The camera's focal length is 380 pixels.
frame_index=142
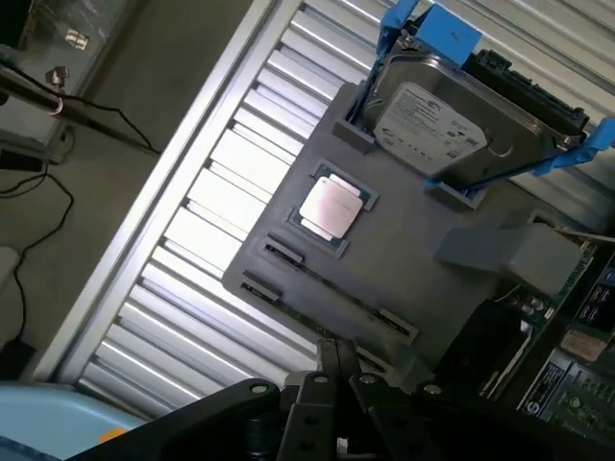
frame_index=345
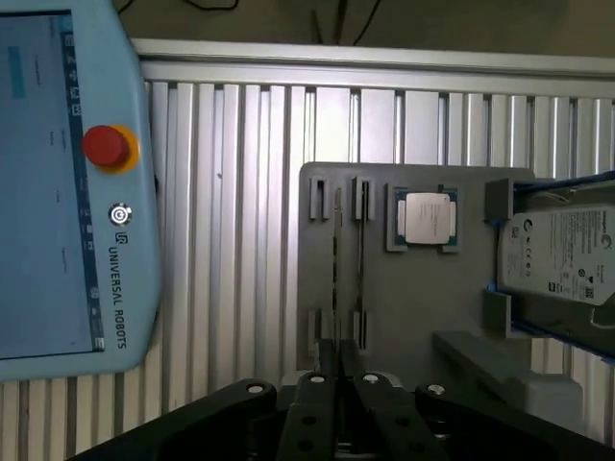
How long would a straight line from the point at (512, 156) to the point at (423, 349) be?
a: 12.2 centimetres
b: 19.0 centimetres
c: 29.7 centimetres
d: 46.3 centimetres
b
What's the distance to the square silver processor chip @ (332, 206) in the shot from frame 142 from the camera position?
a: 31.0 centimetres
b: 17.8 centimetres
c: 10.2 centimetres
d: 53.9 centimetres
a
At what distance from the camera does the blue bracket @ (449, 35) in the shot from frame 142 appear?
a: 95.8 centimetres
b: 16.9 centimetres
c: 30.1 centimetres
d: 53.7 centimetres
b
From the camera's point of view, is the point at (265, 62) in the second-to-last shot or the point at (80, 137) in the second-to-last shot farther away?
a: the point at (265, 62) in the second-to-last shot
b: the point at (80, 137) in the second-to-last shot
b
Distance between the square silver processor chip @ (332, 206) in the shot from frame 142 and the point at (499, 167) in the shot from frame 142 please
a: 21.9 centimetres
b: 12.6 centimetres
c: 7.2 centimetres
b
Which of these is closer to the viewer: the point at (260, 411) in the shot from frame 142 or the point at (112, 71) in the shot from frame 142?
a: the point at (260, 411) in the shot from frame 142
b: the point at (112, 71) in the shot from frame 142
a
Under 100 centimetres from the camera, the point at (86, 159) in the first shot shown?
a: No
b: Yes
a
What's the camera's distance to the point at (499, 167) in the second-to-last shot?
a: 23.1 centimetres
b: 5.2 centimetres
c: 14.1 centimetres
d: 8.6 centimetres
a
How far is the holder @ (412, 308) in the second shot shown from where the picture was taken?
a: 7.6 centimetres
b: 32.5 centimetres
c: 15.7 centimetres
b
